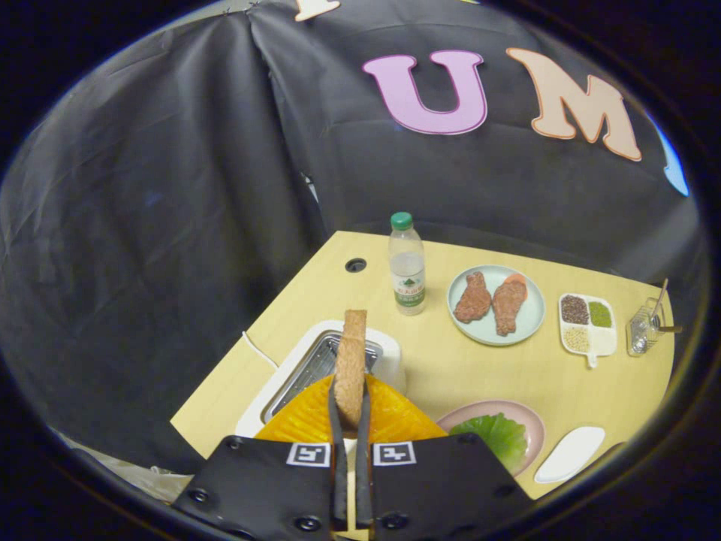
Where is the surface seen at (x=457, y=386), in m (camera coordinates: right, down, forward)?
(0.167, 0.224, 0.352)

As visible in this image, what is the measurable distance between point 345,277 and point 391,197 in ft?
1.039

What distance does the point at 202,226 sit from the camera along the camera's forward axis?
0.570 metres

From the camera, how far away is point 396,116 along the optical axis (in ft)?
1.678

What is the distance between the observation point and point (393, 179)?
0.667m

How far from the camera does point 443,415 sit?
31.5cm

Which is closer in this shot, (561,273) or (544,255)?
(561,273)

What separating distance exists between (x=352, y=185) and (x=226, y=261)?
470 mm

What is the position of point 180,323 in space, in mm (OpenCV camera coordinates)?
(-527, 173, 566)

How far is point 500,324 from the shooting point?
1.329 ft

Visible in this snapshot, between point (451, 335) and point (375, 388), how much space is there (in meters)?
0.370

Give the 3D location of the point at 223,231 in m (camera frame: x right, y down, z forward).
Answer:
(-0.393, -0.132, 0.624)

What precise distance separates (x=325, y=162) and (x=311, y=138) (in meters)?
0.103

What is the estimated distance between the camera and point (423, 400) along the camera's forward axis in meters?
0.347

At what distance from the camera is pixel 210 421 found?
331 mm

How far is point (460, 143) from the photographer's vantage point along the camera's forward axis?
49.7cm

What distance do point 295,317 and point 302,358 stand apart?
11.40 inches

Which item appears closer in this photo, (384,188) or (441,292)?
(441,292)

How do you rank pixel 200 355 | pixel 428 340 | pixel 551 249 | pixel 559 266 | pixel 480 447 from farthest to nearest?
pixel 200 355, pixel 551 249, pixel 559 266, pixel 428 340, pixel 480 447

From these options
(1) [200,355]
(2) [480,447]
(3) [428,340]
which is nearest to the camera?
(2) [480,447]

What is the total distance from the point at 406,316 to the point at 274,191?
573 mm

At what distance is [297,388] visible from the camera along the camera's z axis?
0.810ft

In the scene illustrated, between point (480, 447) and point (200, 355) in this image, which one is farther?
point (200, 355)
